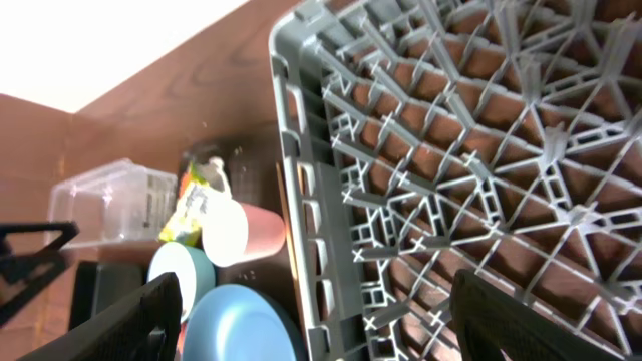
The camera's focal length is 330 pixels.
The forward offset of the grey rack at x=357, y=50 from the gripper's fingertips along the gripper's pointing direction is 36.1 centimeters.
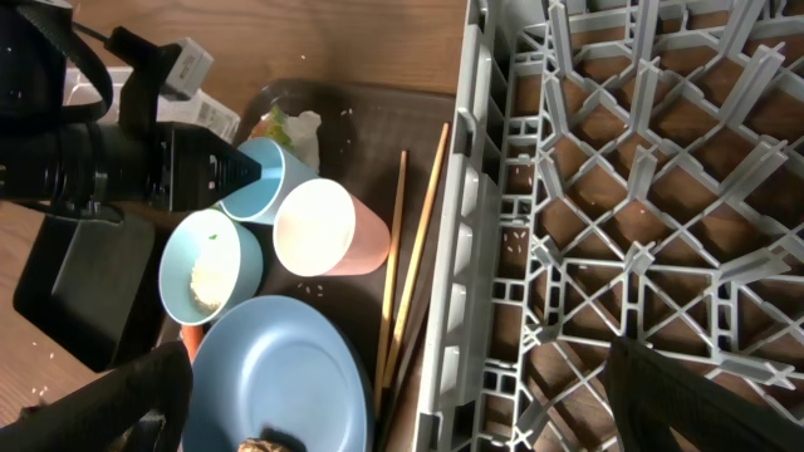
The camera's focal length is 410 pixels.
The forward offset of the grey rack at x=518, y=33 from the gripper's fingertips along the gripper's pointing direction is 31.1 centimeters.
